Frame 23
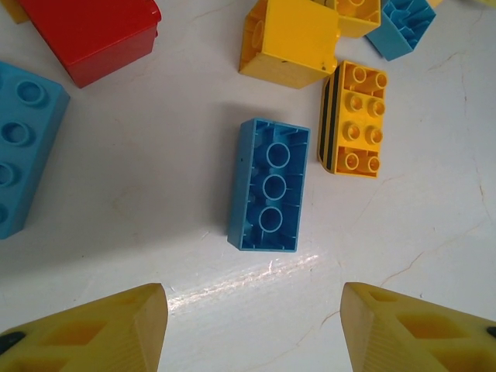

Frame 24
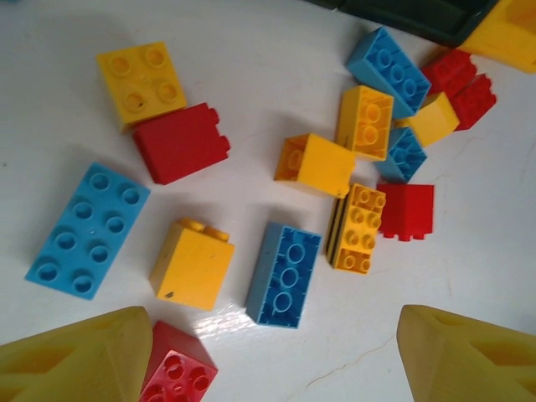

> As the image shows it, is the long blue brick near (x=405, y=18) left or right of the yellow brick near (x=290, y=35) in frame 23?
Right.
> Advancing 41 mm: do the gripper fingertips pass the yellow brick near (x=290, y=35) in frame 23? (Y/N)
N.
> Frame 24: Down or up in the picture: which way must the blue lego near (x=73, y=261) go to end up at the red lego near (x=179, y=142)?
Up.
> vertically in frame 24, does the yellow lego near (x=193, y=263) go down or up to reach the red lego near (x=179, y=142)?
Up.
